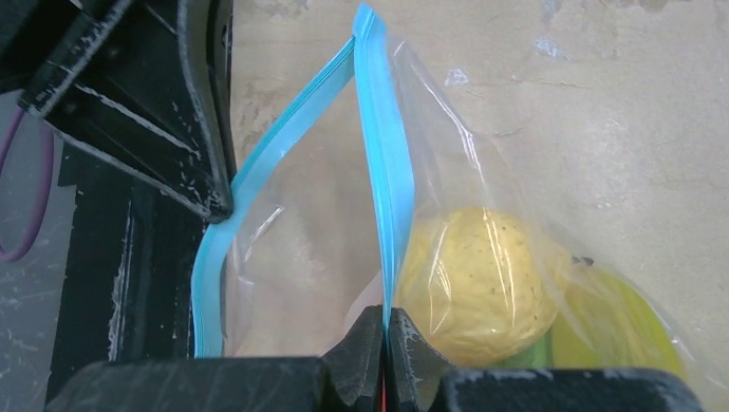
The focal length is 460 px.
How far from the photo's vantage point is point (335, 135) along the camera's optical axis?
0.344 m

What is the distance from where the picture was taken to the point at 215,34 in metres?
0.184

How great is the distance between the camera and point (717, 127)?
28.3cm

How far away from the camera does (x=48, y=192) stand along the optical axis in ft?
1.235

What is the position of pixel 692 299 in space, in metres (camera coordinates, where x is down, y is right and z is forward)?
(0.056, 0.195, 0.259)

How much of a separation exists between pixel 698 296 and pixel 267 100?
325 mm

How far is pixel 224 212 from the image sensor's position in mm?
205

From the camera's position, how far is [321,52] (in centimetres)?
36.8

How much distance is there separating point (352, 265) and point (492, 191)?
107 mm

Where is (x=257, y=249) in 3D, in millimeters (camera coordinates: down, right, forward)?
(31, -75, 332)

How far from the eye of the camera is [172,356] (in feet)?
1.046

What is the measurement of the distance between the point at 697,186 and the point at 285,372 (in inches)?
12.84

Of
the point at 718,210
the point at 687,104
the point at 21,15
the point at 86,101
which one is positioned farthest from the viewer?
the point at 687,104

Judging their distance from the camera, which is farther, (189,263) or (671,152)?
(189,263)

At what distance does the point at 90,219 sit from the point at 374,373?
0.344 m

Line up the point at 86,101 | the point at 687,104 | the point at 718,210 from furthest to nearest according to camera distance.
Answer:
1. the point at 687,104
2. the point at 718,210
3. the point at 86,101

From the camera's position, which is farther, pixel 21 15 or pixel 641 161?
pixel 641 161

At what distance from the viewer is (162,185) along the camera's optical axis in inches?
7.78

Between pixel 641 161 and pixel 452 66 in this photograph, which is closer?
pixel 641 161

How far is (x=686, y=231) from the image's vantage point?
27.0cm

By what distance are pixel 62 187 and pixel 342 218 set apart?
231 mm

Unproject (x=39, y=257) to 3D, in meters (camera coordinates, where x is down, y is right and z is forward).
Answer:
(0.039, -0.245, 0.360)

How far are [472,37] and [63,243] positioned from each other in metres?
0.347
